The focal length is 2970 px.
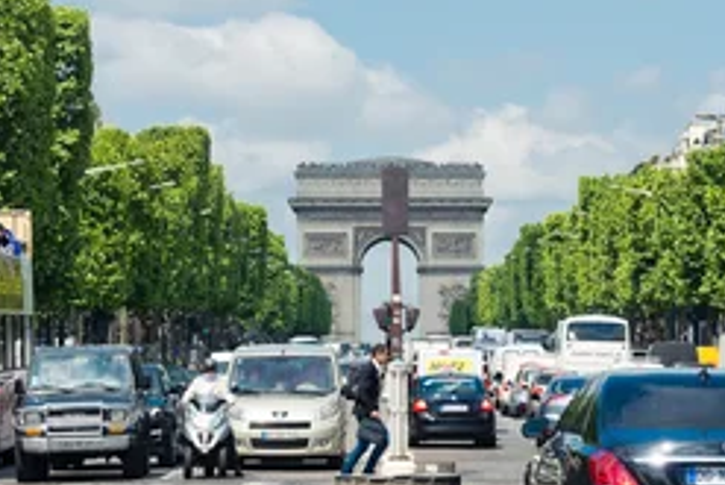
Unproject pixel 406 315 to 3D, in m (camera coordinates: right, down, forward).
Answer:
(0.59, 0.99, 39.99)

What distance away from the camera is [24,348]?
47763 millimetres

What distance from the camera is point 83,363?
133 ft

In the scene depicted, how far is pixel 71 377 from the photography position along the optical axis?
40.2 m

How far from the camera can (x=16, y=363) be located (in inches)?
1821

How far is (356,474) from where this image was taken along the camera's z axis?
34097mm

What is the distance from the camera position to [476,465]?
4570 cm

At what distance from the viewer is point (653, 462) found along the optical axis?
17306 mm

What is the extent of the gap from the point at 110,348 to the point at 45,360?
1441 mm

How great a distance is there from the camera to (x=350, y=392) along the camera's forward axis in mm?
35191

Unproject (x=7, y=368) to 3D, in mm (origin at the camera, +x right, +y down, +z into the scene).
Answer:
(-5375, 1910, 44858)

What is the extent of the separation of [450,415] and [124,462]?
59.2ft

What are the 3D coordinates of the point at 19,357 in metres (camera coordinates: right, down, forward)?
(-5.42, 1.81, 46.79)

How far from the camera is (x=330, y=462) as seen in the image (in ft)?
148
